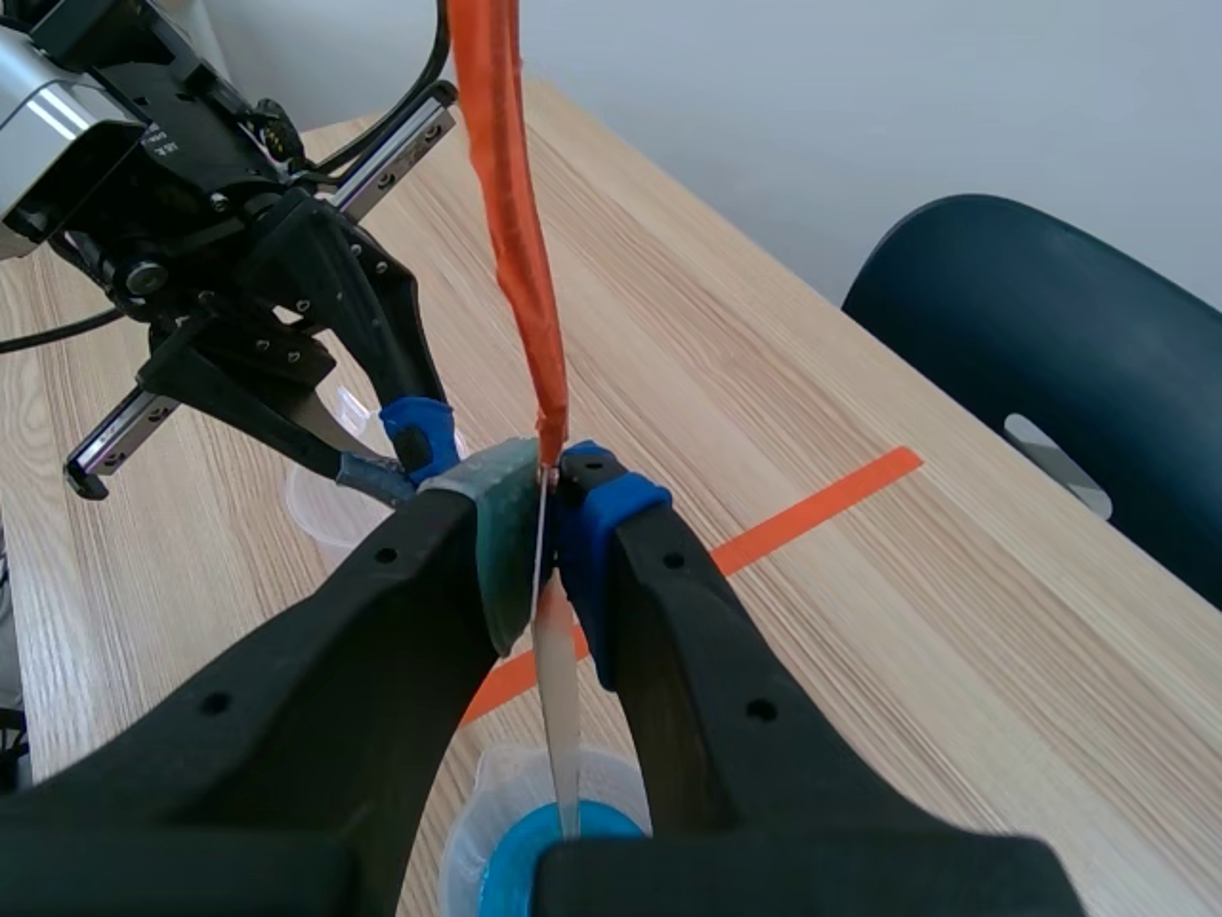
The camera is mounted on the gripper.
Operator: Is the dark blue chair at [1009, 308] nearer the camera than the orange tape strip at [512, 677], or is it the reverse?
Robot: The orange tape strip.
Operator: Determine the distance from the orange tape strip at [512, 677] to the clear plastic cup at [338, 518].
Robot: 12.8 centimeters.
